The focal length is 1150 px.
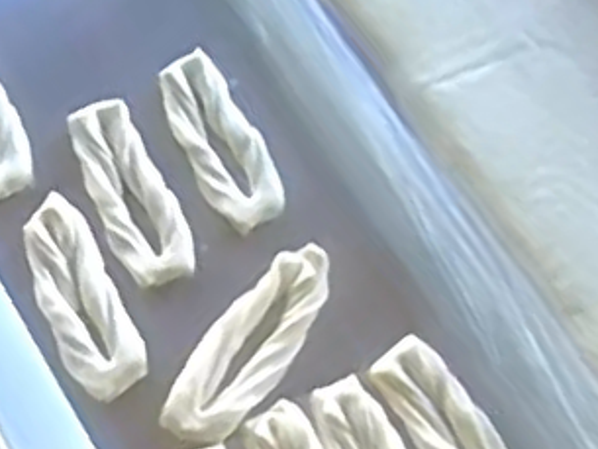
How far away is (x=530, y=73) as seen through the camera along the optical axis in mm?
658

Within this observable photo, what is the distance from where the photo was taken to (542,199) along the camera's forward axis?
63.4 cm

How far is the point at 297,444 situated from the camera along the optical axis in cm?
59.5

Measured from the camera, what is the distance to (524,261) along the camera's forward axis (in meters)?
0.621

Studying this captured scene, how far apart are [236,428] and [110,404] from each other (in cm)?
6.7

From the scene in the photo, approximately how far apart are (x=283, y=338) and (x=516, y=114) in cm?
18.1

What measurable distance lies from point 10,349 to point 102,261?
3.43 inches

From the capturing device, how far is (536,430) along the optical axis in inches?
23.66

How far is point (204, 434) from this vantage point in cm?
59.2

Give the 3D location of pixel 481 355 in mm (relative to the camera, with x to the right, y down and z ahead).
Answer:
(94, 68, 609)

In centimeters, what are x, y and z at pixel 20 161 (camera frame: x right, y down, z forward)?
(-15.3, -3.4, 62.3)

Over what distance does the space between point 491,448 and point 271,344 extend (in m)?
0.124

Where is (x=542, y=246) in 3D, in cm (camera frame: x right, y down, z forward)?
(12.9, 1.1, 62.7)

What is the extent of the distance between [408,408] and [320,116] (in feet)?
0.552

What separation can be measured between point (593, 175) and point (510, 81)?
0.069 metres

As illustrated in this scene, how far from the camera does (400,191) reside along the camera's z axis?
2.067 feet

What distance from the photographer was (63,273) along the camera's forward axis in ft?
1.998

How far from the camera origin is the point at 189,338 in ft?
2.010
